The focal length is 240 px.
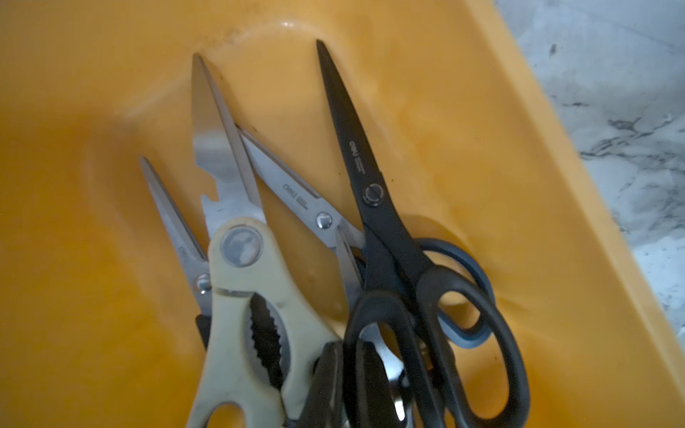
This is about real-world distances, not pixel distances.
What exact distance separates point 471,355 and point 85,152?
0.699 feet

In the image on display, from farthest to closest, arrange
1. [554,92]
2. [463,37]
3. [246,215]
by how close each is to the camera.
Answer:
[554,92], [246,215], [463,37]

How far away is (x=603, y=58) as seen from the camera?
12.6 cm

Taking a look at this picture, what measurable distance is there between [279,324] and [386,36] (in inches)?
4.33

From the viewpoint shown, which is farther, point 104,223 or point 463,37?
point 104,223

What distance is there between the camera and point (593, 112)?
0.126 m

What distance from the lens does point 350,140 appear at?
0.335ft

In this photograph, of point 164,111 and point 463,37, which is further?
point 164,111

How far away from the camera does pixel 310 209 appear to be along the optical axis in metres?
0.115

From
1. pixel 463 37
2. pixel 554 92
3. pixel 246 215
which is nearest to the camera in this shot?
pixel 463 37

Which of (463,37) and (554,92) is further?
(554,92)

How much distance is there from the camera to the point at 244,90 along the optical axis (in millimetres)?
120

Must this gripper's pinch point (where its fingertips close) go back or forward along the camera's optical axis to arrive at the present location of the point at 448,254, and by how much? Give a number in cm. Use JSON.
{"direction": "forward", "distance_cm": 2.0}

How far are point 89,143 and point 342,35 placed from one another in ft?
0.437

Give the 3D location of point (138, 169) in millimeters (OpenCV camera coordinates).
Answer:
(-103, -22, 119)

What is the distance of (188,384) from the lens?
0.118 meters

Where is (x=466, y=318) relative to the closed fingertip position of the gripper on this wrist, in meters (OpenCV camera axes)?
(0.059, -0.004, 0.023)

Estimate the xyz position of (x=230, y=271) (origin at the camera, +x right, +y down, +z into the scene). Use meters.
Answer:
(-0.043, 0.019, 0.089)

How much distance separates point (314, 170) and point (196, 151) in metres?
0.053

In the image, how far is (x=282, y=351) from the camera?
9.1 centimetres

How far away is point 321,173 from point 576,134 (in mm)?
135

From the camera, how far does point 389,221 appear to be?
96mm

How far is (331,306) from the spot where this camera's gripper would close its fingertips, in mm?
30

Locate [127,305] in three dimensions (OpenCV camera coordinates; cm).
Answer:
(-10.4, 3.9, 11.4)

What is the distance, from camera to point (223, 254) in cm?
9.0

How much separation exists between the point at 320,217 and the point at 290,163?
0.030 m

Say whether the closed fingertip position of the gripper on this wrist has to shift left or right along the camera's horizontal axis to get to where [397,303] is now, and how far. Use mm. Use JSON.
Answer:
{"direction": "right", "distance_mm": 18}
